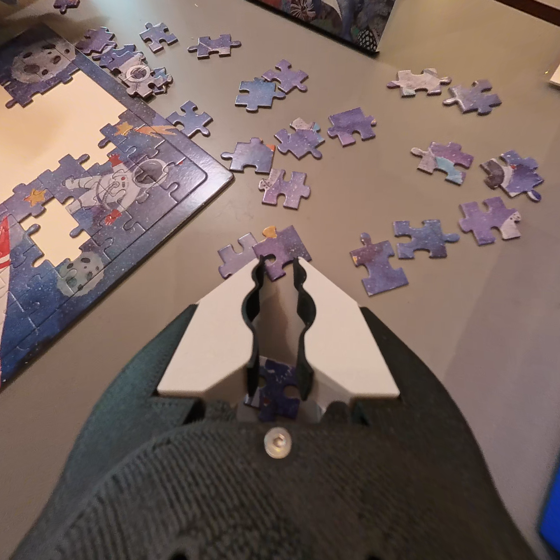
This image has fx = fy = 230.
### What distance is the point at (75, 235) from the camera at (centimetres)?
approximately 17.5 cm

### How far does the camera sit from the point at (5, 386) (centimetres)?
approximately 14.7 cm

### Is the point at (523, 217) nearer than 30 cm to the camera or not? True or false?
true

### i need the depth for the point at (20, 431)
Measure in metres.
approximately 0.140 m

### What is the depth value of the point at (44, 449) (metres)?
approximately 0.136 m

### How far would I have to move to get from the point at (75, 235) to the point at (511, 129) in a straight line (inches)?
approximately 13.3 in

